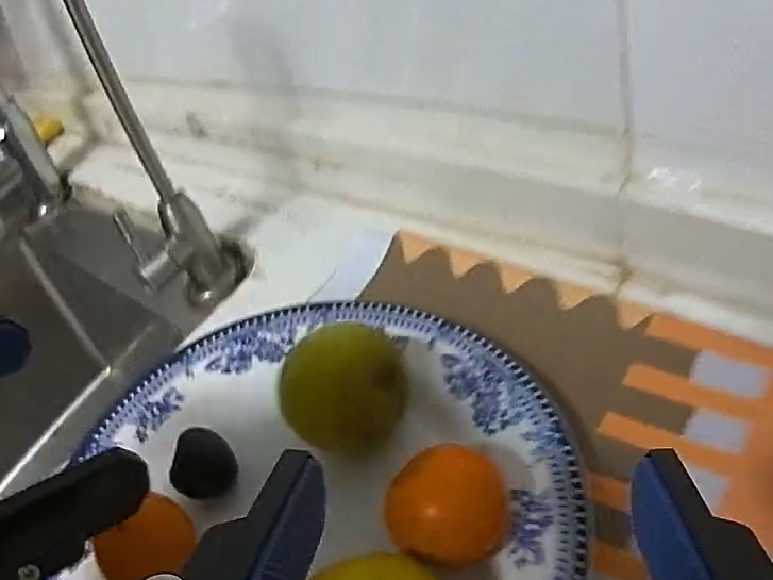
Does the yellow-green fruit at <340, 381> stretch wider than 4 inches? -> no
quick check: the yellow-green fruit at <340, 381> or the faucet at <192, 251> closer to cam? -> yellow-green fruit
